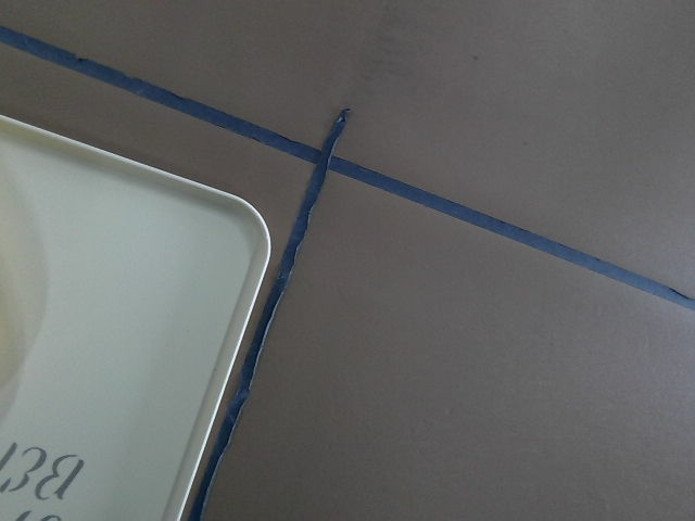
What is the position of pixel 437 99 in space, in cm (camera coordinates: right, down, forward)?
(6.3, -11.7, 35.9)

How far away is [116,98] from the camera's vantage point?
318mm

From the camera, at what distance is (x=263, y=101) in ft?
1.100

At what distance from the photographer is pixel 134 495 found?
312 millimetres

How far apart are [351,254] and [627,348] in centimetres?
22.5

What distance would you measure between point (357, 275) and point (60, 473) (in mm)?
221

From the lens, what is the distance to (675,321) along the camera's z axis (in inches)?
15.47

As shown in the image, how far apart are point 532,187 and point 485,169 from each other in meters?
0.039

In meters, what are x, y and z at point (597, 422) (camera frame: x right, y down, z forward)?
(0.187, 0.120, 0.378)

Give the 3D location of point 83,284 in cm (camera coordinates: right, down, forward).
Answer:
(-16.3, 1.3, 31.0)

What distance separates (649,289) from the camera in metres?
0.389

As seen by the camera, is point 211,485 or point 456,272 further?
point 456,272

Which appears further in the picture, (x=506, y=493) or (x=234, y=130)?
(x=506, y=493)

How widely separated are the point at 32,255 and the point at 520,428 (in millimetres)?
345

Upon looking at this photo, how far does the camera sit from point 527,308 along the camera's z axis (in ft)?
1.210

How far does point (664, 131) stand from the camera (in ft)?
1.295

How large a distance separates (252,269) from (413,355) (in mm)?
125

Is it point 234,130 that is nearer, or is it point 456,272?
point 234,130

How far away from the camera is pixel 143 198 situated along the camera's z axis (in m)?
0.318

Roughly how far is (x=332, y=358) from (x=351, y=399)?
3.1cm

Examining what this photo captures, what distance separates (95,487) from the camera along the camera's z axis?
0.308m
